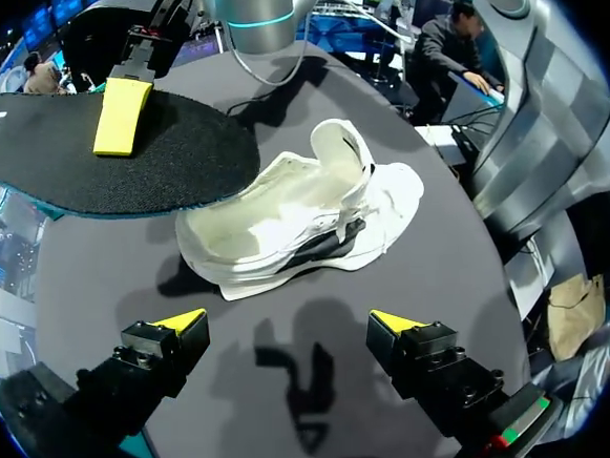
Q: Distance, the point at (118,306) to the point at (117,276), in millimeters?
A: Around 47 mm
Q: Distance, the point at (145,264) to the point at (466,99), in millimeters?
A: Around 1321 mm
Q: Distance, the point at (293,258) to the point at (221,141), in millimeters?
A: Around 117 mm
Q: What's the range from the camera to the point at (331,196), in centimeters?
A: Around 26.1 cm
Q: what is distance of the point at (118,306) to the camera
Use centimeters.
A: Around 22.6 cm
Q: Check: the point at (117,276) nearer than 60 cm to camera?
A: Yes
